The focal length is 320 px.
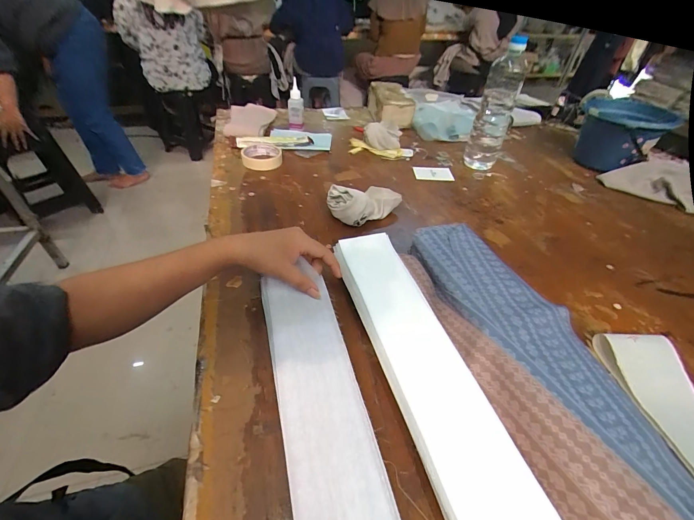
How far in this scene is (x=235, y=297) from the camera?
17.42 inches

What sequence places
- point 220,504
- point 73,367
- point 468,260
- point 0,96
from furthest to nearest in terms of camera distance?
1. point 0,96
2. point 73,367
3. point 468,260
4. point 220,504

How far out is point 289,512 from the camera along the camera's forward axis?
27.2cm

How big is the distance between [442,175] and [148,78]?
210.0 centimetres

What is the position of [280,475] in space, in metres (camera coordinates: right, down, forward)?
(-0.060, 0.196, 0.290)

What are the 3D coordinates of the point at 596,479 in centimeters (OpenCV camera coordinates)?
(19.1, 16.7, 24.4)

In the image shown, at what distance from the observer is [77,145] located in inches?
76.63

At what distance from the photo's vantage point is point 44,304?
0.32 m

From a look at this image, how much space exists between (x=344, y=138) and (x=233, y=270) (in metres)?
0.56

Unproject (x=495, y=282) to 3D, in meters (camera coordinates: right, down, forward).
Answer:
(0.188, 0.028, 0.403)

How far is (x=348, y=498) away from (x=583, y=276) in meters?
0.49

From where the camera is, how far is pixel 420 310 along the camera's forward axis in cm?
37.9

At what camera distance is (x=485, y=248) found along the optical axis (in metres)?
0.45

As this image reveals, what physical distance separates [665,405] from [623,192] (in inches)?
21.30

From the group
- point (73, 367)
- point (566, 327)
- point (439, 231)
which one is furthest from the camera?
point (73, 367)

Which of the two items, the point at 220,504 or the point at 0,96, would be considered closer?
the point at 220,504

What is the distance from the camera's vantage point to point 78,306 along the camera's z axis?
360mm

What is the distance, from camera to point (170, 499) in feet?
1.20

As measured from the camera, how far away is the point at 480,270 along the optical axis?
41.9 centimetres

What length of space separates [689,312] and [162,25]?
2396 millimetres

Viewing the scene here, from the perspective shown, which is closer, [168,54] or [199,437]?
[199,437]

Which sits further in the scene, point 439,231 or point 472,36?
point 472,36

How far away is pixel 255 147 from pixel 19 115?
137.0 cm
